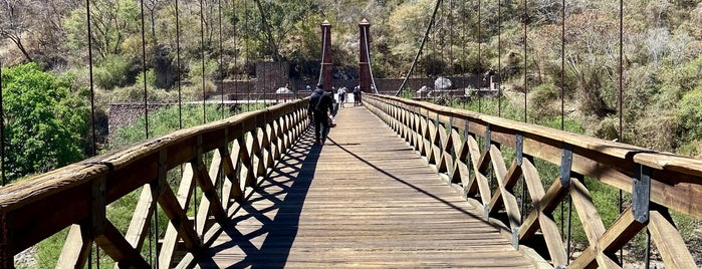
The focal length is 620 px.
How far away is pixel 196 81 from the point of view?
114 feet

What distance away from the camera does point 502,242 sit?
3.13 meters

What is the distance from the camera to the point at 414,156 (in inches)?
278

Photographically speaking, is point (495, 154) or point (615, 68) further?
point (615, 68)

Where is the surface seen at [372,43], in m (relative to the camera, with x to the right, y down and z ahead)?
(1.28, -5.53, 37.81)

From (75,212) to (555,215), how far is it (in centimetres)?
1297

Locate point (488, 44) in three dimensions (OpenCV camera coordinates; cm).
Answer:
(716, -468, 3238)

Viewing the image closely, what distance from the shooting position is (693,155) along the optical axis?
16.5 metres

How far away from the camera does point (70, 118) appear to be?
27.8 meters

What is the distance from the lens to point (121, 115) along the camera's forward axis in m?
31.3

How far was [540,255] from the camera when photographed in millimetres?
2836

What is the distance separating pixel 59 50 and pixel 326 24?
929 inches

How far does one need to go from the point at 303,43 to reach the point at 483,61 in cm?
1154

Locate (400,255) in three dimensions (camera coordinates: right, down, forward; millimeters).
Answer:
(232, 570, 2930)

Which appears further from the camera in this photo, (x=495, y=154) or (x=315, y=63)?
(x=315, y=63)

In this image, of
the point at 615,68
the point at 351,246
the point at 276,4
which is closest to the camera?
the point at 351,246

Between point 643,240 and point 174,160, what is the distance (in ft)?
43.8

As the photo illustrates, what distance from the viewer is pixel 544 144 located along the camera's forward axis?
8.45 feet

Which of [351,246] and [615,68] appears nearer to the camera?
[351,246]

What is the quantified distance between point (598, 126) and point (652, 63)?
272 centimetres

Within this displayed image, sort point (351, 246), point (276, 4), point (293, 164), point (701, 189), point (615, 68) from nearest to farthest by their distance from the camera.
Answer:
point (701, 189), point (351, 246), point (293, 164), point (615, 68), point (276, 4)

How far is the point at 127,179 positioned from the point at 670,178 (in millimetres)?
1615

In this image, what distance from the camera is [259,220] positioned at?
3.76 m
